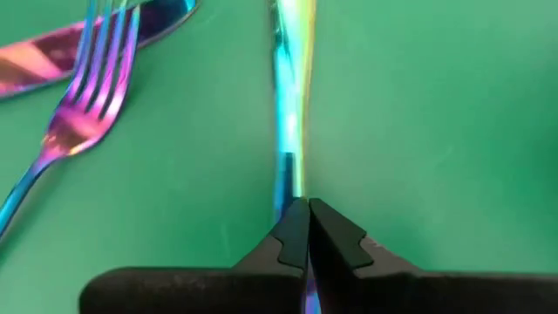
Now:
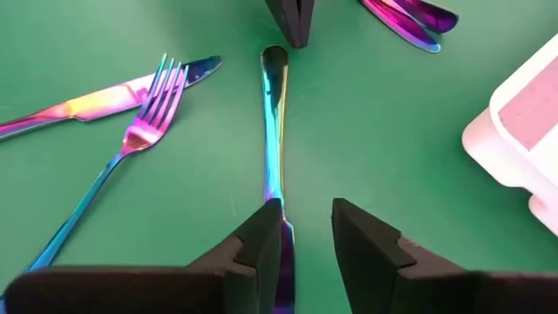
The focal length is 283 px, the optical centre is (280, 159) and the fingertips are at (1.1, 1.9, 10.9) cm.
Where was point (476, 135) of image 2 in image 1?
out of view
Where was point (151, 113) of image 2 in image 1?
[86, 95]
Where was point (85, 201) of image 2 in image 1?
out of view
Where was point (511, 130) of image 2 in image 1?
out of view
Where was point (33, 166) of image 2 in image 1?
out of view
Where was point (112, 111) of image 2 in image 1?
[20, 88]
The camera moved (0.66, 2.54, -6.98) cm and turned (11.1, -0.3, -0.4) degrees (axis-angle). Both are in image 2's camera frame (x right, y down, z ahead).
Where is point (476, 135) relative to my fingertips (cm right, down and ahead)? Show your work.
Same point in image 1: out of view, so can't triangulate
Estimated depth ≈ 16.5 cm
Right of the camera ≈ 11.6 cm
Down from the camera ≈ -1.4 cm
From the fingertips = (right, down, depth) - fingertips = (11.6, -1.4, 16.5) - (1.1, 1.9, 10.9) = (10.5, -3.3, 5.6) cm
Between the fingers? no
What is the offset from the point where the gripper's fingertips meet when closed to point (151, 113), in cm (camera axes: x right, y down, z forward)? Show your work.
Same point in image 1: (86, 95)
Lens distortion: small
Corrected for the turn = (86, 95) rotated by (-11.1, 0.3, 0.4) degrees = (93, 150)
Shift in x = 93 - 151 = -58 px
Pixels from centre = 93 - 280 = -187 px
Depth = (focal length × move right - pixels from centre × move ahead) / shift = (283 × 0.66 - (-187) × (-6.98)) / (-58) = (186.78 - 1305.26) / (-58) = -1118.48 / (-58) = 19.3 cm
Right of the camera = (x - centre x) × depth / focal length = (151 - 280) × 19.3 / 283 = -8.8 cm
Down from the camera = (y - centre y) × depth / focal length = (113 - 159) × 19.3 / 283 = -3.1 cm
From the fingertips = (right, down, depth) - fingertips = (-8.8, -3.1, 19.3) - (1.1, 1.9, 10.9) = (-9.9, -5.0, 8.4) cm
Between the fingers? no
